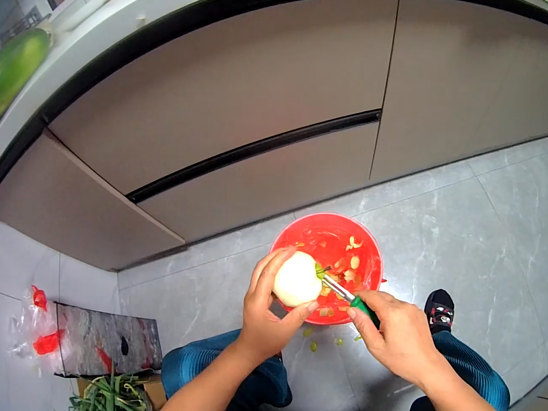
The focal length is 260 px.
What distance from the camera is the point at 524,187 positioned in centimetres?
83.2

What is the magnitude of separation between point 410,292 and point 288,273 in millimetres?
673

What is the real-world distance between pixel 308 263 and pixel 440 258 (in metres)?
0.736

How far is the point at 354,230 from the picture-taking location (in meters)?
0.661

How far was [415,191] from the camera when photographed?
3.055 ft

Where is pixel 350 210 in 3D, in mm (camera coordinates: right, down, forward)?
(282, 17, 944)

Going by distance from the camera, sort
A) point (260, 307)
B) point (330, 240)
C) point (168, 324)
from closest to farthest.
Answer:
point (260, 307)
point (330, 240)
point (168, 324)

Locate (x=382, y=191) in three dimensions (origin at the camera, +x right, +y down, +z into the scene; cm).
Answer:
(41.8, -5.7, 95.6)

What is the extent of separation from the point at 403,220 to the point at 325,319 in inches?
21.23

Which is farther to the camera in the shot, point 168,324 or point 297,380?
point 168,324

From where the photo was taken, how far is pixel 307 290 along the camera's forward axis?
314 mm

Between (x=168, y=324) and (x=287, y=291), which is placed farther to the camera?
(x=168, y=324)

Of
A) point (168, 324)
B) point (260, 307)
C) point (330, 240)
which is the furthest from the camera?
point (168, 324)

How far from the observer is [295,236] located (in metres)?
0.652

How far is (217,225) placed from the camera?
3.295 ft

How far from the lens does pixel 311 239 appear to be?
25.78 inches

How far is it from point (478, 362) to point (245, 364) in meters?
0.423

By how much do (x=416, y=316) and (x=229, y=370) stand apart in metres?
0.249

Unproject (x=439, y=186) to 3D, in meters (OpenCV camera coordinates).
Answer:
(0.678, -0.090, 0.921)

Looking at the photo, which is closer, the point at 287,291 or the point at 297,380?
the point at 287,291

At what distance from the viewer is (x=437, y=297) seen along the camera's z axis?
71.0 cm

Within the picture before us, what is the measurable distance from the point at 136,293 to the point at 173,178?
72.3 cm

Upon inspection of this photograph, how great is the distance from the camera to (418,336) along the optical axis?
0.791 ft
